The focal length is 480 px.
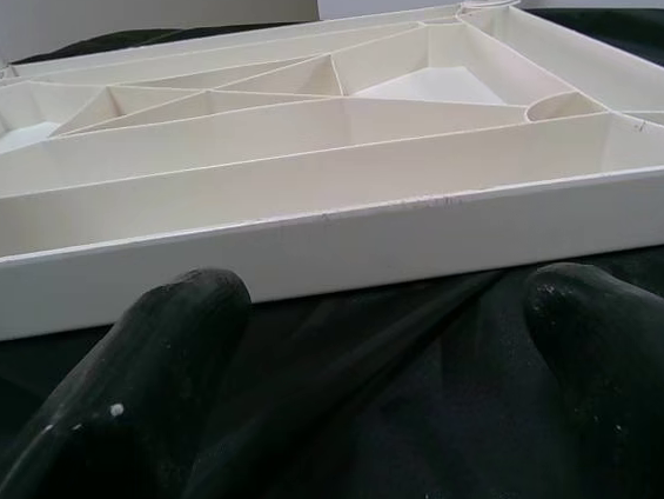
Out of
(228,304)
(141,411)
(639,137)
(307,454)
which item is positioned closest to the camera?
(141,411)

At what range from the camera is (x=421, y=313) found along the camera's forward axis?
0.148m

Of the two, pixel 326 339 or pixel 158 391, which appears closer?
pixel 158 391

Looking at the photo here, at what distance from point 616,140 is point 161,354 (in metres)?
0.173

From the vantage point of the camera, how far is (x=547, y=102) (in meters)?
0.196

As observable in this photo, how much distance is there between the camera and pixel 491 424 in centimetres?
12.0

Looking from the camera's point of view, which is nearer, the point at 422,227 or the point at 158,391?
the point at 158,391

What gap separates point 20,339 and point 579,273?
0.168 meters

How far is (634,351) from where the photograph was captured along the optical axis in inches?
2.57

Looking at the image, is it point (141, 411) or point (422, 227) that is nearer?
point (141, 411)

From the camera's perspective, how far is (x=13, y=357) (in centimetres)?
15.6

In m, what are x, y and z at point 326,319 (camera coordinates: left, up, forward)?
(0.002, -0.022, 0.152)

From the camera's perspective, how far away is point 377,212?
0.136 metres

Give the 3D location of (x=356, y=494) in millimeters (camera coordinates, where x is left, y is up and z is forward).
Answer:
(-6, -57, 111)

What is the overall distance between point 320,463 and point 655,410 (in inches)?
3.11

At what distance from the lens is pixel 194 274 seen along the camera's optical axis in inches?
3.49

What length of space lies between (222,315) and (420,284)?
0.087m

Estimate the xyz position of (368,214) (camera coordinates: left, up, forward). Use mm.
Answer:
(-11, 10, 137)

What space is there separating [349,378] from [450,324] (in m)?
0.036

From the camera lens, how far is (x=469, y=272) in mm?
153

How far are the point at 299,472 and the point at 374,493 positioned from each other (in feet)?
0.062

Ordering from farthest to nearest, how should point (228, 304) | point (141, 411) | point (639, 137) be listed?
point (639, 137) > point (228, 304) > point (141, 411)

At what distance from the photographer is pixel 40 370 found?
0.486 feet
